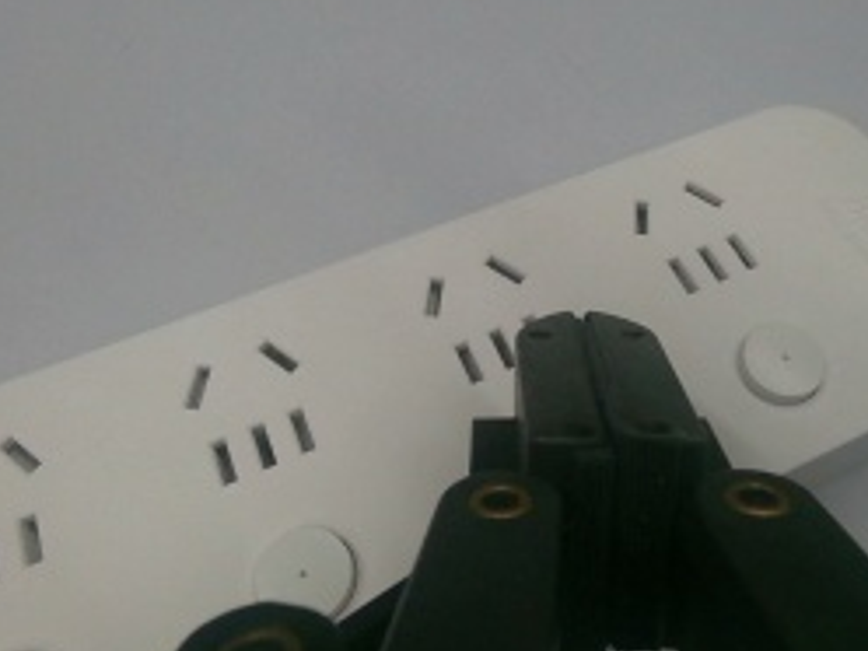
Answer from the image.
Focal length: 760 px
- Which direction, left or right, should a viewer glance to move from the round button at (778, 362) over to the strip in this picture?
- Left
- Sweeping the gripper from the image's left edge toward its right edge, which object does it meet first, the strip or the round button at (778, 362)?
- The strip
